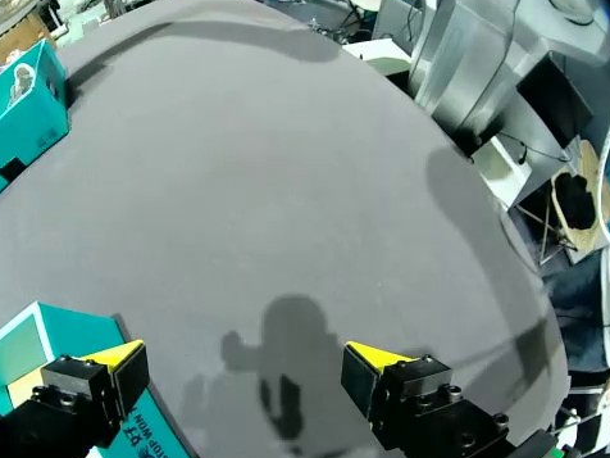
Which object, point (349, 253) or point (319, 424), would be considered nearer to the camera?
point (319, 424)

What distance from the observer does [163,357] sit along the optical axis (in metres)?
0.257

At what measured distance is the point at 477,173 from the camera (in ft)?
1.388

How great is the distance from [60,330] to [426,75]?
37.04 inches

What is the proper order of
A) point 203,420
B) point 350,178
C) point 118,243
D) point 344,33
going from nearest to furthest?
point 203,420 → point 118,243 → point 350,178 → point 344,33

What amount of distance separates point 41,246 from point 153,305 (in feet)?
0.791

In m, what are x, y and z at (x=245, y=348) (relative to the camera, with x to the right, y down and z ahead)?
(-0.063, 0.133, 0.277)

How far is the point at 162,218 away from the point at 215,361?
19.5 cm

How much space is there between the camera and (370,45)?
0.907 metres

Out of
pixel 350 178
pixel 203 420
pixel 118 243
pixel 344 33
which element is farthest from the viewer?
pixel 344 33

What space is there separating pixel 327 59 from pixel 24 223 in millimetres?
669

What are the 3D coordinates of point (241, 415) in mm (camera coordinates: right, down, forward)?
(-63, 208, 246)

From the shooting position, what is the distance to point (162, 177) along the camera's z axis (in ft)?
1.129

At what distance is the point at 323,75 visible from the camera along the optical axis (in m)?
0.465

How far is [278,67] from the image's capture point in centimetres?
46.3

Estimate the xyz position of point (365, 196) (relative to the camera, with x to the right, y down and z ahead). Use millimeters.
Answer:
(85, -45, 369)

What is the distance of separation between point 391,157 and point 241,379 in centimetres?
37.3

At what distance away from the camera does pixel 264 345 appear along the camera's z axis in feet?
0.921

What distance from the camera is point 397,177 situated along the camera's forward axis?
389 millimetres

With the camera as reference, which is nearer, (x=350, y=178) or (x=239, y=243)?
(x=239, y=243)

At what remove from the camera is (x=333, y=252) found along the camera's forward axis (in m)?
0.333

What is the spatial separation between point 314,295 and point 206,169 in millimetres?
223

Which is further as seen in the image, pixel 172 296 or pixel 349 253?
pixel 349 253
